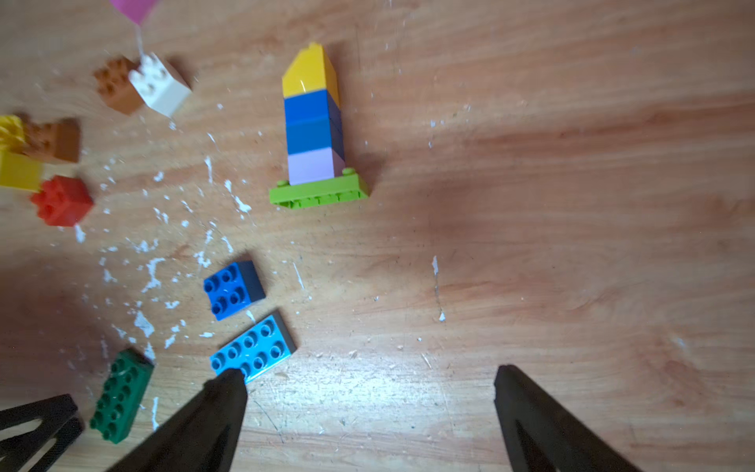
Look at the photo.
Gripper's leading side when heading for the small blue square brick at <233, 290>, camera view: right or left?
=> left
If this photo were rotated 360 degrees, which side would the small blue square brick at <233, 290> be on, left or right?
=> left
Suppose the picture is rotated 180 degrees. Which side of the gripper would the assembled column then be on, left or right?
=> right
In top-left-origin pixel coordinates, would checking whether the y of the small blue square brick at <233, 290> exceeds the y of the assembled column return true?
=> yes
